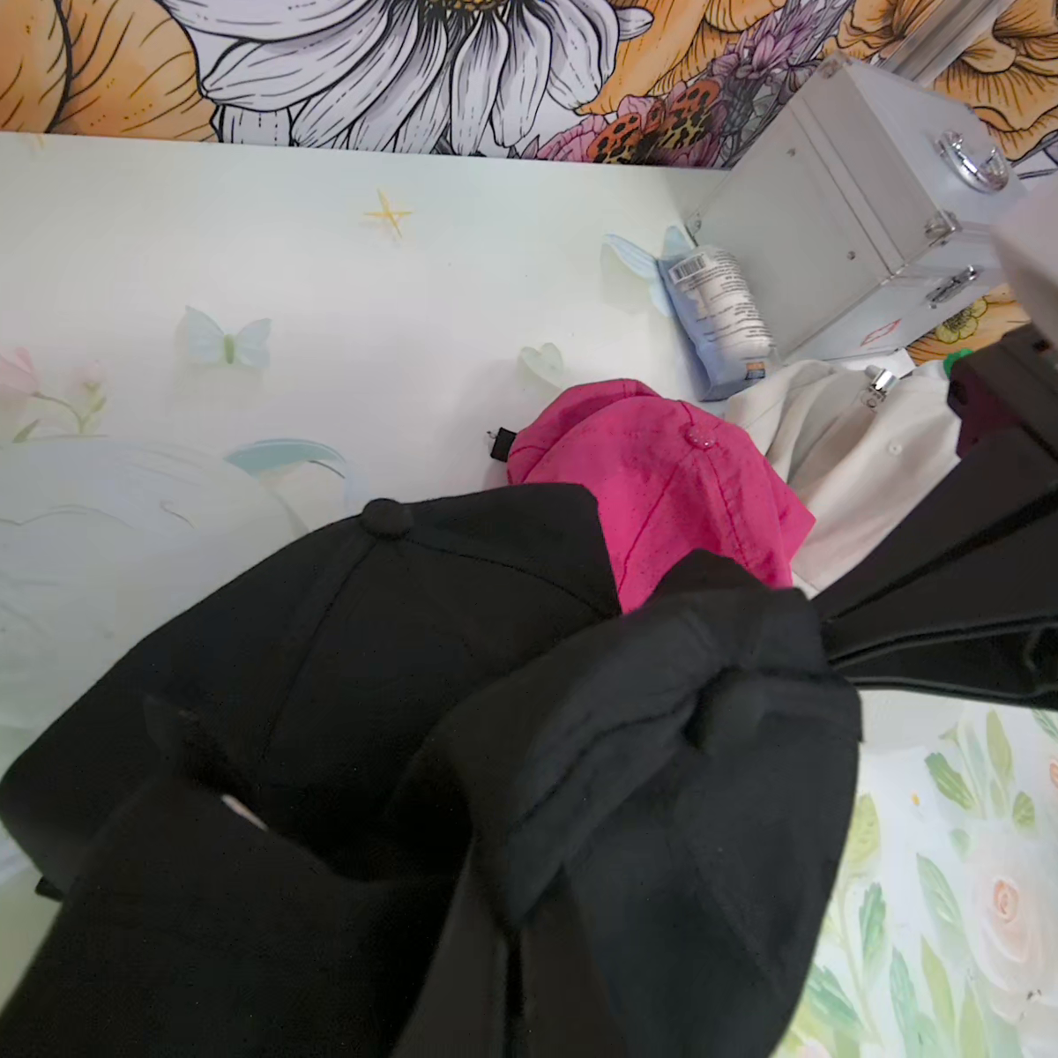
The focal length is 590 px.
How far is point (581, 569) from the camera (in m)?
0.229
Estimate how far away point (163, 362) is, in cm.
29.0
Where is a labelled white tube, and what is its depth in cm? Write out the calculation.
Position in the image: (716, 310)
Opposite edges: (684, 332), (755, 304)
Size in the image = sqrt((755 - 684)^2 + (332 - 304)^2) = 76 px
True size: about 6.4 cm
Depth = focal length * true size / size in the image = 590 * 6.4 / 76 = 49.7 cm
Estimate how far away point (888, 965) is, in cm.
35.0
